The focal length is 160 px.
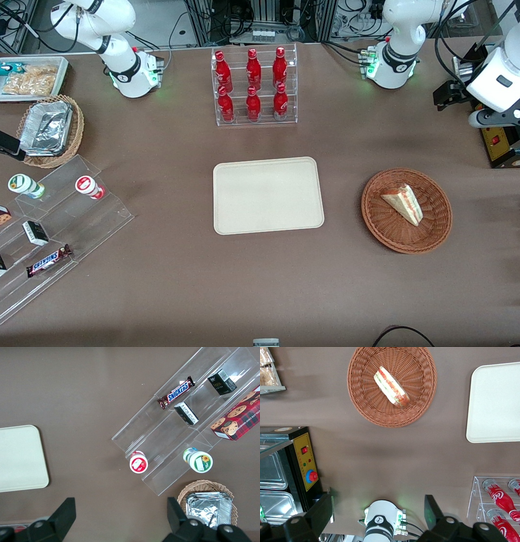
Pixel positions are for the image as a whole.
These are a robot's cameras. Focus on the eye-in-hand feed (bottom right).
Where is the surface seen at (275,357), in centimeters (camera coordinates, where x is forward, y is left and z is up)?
(56.7, 41.6, 32.0)

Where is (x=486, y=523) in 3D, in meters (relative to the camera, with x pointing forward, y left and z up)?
(0.098, -0.059, -0.048)

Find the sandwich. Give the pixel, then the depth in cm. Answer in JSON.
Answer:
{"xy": [390, 386], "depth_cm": 47.4}

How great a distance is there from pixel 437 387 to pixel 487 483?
432mm

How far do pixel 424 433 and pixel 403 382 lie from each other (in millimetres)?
205

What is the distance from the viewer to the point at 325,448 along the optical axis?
0.68m

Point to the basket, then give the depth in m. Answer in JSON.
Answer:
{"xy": [369, 408], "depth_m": 0.581}

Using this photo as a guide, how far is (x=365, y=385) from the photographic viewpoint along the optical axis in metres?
0.56

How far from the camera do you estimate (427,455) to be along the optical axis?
64.6 centimetres

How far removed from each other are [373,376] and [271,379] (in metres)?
0.36

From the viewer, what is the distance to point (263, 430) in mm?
603

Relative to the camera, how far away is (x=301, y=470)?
60.7cm

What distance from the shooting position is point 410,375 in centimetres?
53.2

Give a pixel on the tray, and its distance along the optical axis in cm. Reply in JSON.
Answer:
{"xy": [495, 403], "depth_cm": 54.5}

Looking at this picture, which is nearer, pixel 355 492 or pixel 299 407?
pixel 299 407

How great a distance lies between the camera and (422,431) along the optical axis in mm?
611

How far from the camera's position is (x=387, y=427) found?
0.56m

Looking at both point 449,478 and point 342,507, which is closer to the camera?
point 449,478

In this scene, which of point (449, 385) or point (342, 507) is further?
point (342, 507)

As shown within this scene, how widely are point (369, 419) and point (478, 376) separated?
0.39m
